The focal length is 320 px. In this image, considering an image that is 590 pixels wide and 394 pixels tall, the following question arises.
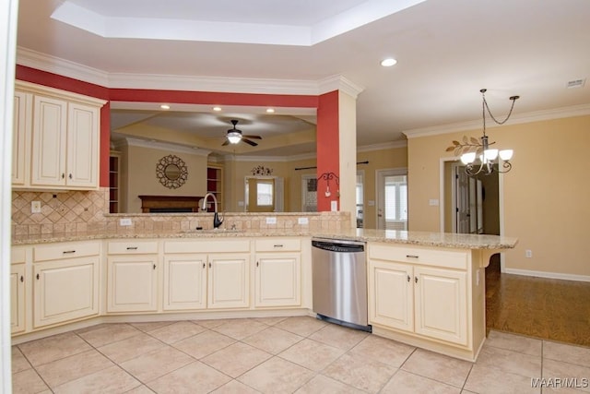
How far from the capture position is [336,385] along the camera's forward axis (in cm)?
200

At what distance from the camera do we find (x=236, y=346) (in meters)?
2.54

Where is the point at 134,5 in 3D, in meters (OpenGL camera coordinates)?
(-1.34, 1.58, -2.62)

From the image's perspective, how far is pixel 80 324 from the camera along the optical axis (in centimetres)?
290

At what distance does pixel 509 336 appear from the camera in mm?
2711

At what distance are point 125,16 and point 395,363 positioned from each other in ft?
11.8

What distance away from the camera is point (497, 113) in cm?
496

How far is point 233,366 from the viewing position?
2221mm

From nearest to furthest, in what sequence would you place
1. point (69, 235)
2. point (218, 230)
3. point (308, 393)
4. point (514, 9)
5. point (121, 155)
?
point (308, 393) < point (514, 9) < point (69, 235) < point (218, 230) < point (121, 155)

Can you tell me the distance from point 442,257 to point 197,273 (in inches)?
85.6

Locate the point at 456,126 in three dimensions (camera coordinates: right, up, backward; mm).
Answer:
(2906, 1258, -5680)

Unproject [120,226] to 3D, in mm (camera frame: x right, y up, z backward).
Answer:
(-1882, -318, -3406)

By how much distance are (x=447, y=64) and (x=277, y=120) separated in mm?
3273

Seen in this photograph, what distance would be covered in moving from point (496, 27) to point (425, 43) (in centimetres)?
55

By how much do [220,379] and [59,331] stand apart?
5.74ft

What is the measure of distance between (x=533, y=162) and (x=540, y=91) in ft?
4.43

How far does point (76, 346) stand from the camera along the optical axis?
255cm

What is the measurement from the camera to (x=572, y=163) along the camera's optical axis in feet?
15.4

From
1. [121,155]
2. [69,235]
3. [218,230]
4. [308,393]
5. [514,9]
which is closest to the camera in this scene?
[308,393]

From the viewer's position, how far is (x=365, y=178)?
7789 mm

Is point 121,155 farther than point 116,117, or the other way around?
point 121,155

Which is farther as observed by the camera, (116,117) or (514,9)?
(116,117)

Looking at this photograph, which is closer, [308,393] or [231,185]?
[308,393]
